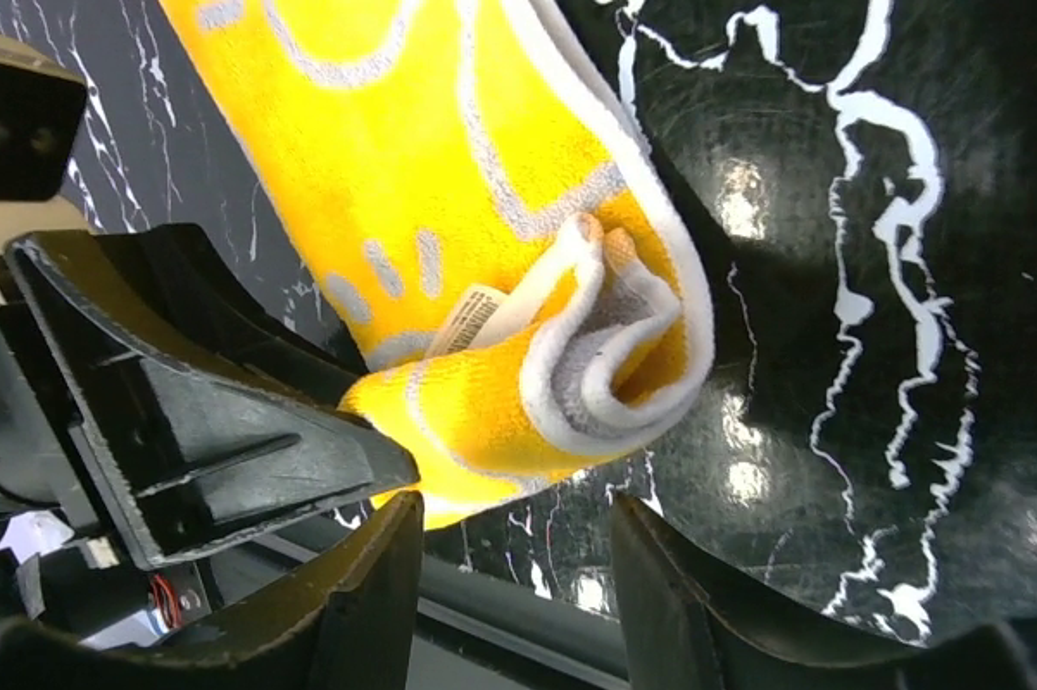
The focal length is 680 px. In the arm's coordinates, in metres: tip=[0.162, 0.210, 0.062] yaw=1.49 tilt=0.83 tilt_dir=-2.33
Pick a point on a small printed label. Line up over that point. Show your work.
Small printed label: at (478, 302)
Where the gripper would land: (568, 478)
Offset right in the image ≈ -0.046 m
Offset up in the image ≈ 0.033 m
Image right, in the arm's axes = (cos(yaw), sin(yaw)) = (cos(1.49), sin(1.49)) = (0.081, 0.997)
Image up, in the arm's axes = (-sin(yaw), cos(yaw)) = (-0.997, 0.081)
Move = offset right · image right + offset up · image up = -0.046 · (0.081, 0.997) + 0.033 · (-0.997, 0.081) = (-0.037, -0.043) m
Target = tip + move = (0.162, 0.210) + (-0.037, -0.043) = (0.125, 0.167) m
Length of the move = √((-0.037)² + (-0.043)²) = 0.057 m
Lined up already (within 0.02 m)? 0.057 ≥ 0.02, so no
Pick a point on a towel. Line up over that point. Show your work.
Towel: at (456, 173)
Where the gripper would land: (568, 478)
Offset right in the image ≈ -0.052 m
Offset up in the image ≈ 0.068 m
Image right, in the arm's axes = (cos(yaw), sin(yaw)) = (cos(1.49), sin(1.49)) = (0.081, 0.997)
Image up, in the arm's axes = (-sin(yaw), cos(yaw)) = (-0.997, 0.081)
Move = offset right · image right + offset up · image up = -0.052 · (0.081, 0.997) + 0.068 · (-0.997, 0.081) = (-0.072, -0.046) m
Target = tip + move = (0.162, 0.210) + (-0.072, -0.046) = (0.090, 0.164) m
Length of the move = √((-0.072)² + (-0.046)²) = 0.085 m
Lined up already (within 0.02 m)? 0.085 ≥ 0.02, so no
